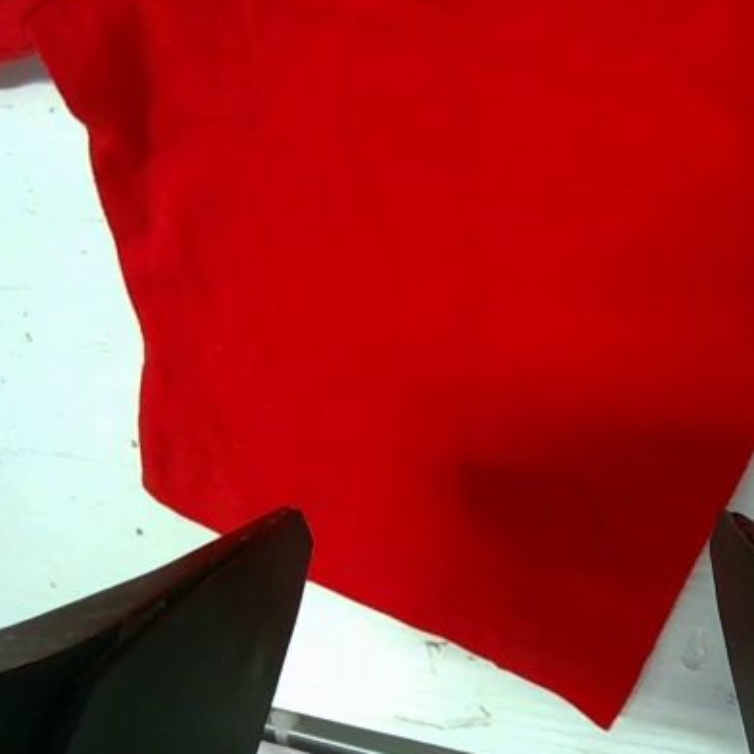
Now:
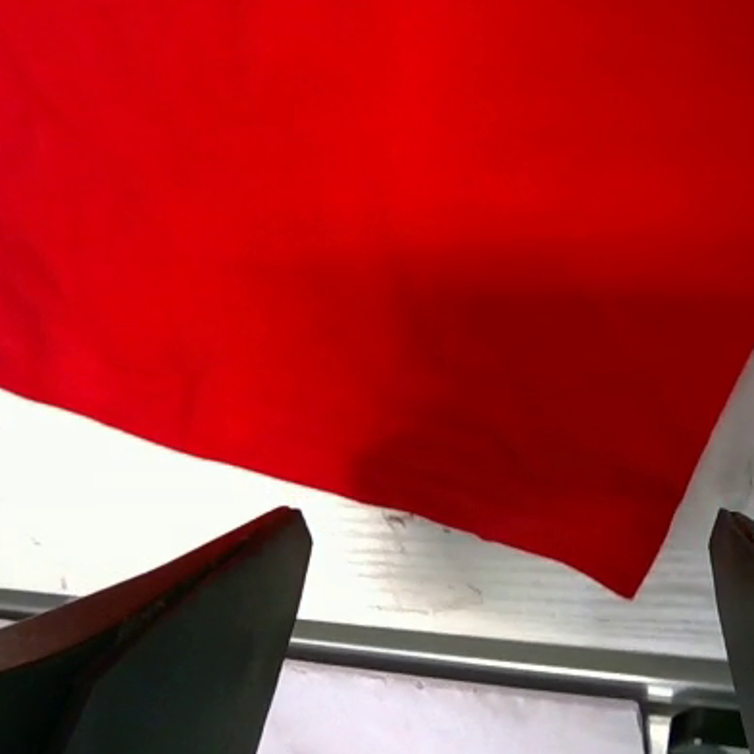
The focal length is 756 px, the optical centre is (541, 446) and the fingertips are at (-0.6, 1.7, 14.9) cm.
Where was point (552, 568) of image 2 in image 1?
[548, 699]
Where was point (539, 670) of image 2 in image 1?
out of view
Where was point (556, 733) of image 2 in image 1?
out of view
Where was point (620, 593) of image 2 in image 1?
[599, 724]
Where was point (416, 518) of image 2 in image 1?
[447, 644]
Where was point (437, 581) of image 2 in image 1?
[456, 701]
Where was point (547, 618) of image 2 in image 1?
[539, 745]
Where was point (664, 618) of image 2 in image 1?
out of view
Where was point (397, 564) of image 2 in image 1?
[426, 683]
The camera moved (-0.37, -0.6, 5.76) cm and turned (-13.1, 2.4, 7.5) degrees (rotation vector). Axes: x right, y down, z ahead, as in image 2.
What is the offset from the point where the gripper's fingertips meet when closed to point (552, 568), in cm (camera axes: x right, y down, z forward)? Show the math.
Same point in image 1: (548, 699)
Lens distortion: small
With the camera's turn undone = (548, 699) rotated by (13.1, -2.4, -7.5) degrees = (537, 517)
Shift in y = 517 − 568 = -51 px
Pixels from centre = 517 − 446 = 71 px
Depth = (focal length × move down − pixels from centre × move ahead) ÷ shift = (756 × (-0.6) − 71 × 5.76) ÷ (-51) = (-453.6 − 408.96) ÷ (-51) = -862.56 ÷ (-51) = 16.9 cm
Right of the camera = (x − centre x) × depth ÷ focal length = (552 − 541) × 16.9 ÷ 756 = 0.2 cm
Down from the camera = (y − centre y) × depth ÷ focal length = (568 − 446) × 16.9 ÷ 756 = 2.7 cm
Offset = (right, down, depth) − fingertips = (0.2, 2.7, 16.9) − (-0.6, 1.7, 14.9) = (0.8, 1.0, 2.0) cm
If I closed now, would that point be between the fingertips? no
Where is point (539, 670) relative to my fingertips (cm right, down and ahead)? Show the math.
Same point in image 1: out of view, so can't triangulate
Depth ≈ 20.4 cm
Right of the camera = (x − centre x) × depth ÷ focal length = (539 − 541) × 20.4 ÷ 756 = -0.1 cm
Down from the camera = (y − centre y) × depth ÷ focal length = (670 − 446) × 20.4 ÷ 756 = 6.0 cm
Offset = (right, down, depth) − fingertips = (-0.1, 6.0, 20.4) − (-0.6, 1.7, 14.9) = (0.5, 4.3, 5.5) cm
If I closed now, would that point be between the fingertips? no
